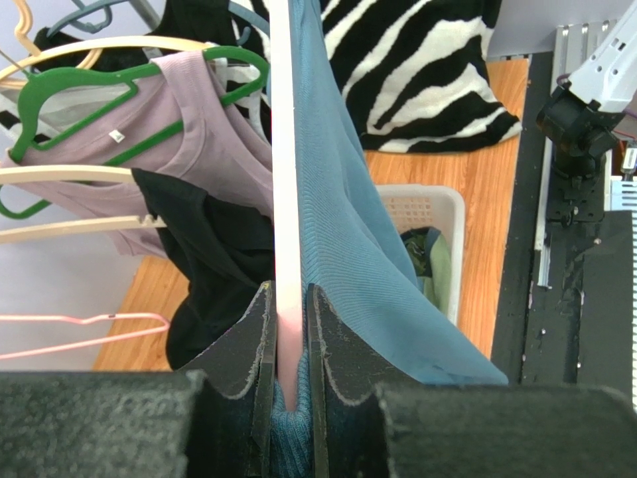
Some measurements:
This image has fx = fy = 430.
<question>I want to know how far the point at (293,254) is from the camera. Measure in mm. A rough figure will do. Reply in plain English.</question>
<answer>Close to 125 mm.</answer>
<question>So how far away from us is the point at (458,183) in this picture in mm? A rough figure will do. Reply in plain English.</question>
<answer>735 mm or so.</answer>
<question>Tell me which of the point at (594,451) and the point at (281,129) sits nearer to the lens. Reply in plain English.</question>
<answer>The point at (594,451) is the nearer one.</answer>
